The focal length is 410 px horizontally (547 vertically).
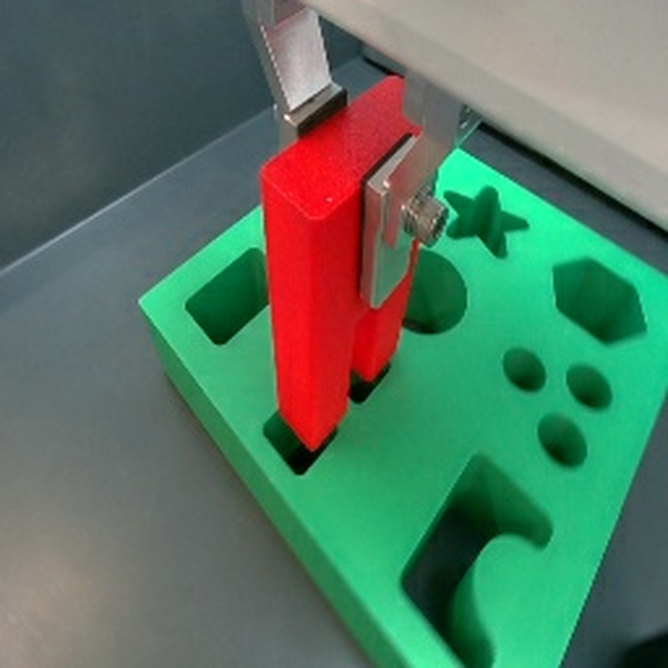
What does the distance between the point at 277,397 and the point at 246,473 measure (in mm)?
47

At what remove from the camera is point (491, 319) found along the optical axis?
0.726 feet

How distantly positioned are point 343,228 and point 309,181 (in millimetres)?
14

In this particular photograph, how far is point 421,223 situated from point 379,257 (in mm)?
20

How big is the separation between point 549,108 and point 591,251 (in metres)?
0.224

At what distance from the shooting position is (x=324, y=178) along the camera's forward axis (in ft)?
0.380

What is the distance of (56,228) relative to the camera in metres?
0.321

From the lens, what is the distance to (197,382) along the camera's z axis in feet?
0.657

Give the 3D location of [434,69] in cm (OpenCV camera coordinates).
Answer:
(2.0, -3.8, 7.7)

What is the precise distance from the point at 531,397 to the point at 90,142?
0.336 m

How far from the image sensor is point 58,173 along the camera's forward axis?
0.308 meters

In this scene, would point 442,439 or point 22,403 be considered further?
point 22,403

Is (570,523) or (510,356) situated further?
(510,356)

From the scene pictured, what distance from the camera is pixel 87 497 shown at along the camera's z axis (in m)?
0.222

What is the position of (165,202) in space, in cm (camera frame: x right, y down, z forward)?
(-13.8, -8.5, 34.7)

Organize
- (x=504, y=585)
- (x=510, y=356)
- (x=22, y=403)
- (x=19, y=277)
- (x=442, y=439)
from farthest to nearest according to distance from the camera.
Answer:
(x=19, y=277)
(x=22, y=403)
(x=510, y=356)
(x=442, y=439)
(x=504, y=585)

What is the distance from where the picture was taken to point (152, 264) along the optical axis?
1.018 ft

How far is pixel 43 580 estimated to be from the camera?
0.658 feet

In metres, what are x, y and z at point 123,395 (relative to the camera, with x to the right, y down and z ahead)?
(-0.127, 0.029, 0.254)

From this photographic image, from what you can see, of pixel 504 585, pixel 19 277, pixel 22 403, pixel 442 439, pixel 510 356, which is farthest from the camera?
pixel 19 277

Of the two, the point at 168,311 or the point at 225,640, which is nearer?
the point at 225,640

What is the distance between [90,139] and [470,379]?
1.012ft

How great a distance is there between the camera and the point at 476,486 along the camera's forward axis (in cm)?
19.8
